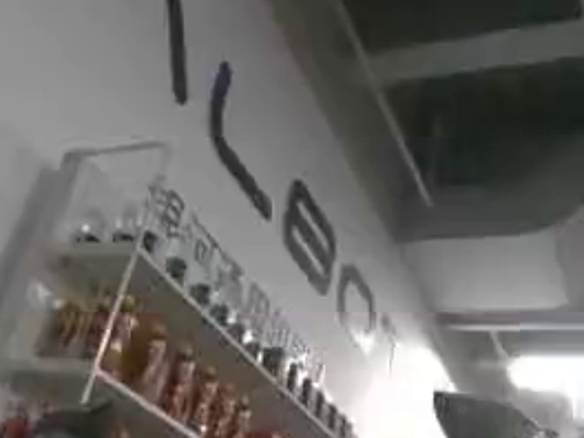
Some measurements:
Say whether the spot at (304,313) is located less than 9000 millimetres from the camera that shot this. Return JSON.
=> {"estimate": true}
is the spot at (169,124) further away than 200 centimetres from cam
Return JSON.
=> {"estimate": true}
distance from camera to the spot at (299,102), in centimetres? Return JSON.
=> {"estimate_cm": 365.8}
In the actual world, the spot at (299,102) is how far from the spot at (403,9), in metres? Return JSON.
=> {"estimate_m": 1.056}
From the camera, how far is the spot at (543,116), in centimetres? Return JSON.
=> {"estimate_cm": 502.6}
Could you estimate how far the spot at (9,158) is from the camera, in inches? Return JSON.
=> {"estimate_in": 75.9}
